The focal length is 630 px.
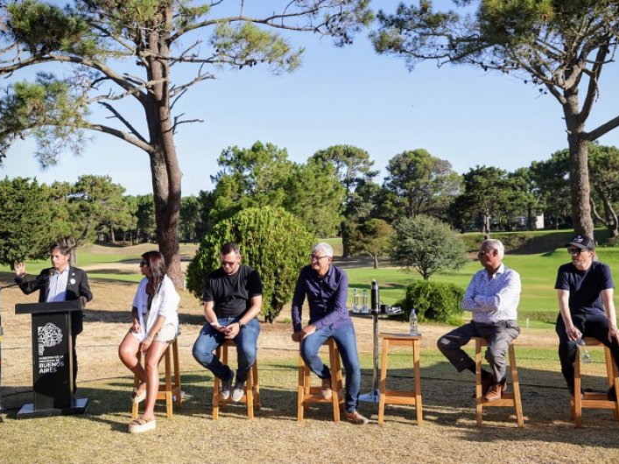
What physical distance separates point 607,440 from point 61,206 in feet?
141

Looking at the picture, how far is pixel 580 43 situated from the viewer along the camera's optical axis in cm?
1473

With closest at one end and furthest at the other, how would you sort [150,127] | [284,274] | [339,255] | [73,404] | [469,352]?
[73,404]
[469,352]
[284,274]
[150,127]
[339,255]

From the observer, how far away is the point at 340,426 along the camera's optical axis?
571 cm

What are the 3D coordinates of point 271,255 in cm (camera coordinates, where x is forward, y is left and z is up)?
(1337, 79, -49)

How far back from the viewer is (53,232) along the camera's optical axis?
3971 cm

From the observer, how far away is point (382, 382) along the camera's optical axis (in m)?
5.96

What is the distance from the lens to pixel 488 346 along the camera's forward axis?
6.05 metres

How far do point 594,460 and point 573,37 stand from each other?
12.1m

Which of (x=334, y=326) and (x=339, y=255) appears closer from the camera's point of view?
(x=334, y=326)

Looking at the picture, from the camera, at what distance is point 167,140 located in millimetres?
18030

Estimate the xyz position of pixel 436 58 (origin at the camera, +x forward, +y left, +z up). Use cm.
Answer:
(1731, -346, 473)

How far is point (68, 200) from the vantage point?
4682 cm

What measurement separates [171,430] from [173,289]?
4.36ft

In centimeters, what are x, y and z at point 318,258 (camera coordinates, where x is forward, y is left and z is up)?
(611, -8, -26)

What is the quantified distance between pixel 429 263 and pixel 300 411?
26809 millimetres

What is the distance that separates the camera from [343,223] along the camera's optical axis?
7091 centimetres

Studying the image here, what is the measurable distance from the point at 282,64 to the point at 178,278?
7.25 metres

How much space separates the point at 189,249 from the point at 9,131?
48.6 meters

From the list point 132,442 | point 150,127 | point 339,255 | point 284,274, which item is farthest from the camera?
point 339,255

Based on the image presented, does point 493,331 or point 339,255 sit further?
point 339,255

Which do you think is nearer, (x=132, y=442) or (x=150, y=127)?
(x=132, y=442)

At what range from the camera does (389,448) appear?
5.01 m
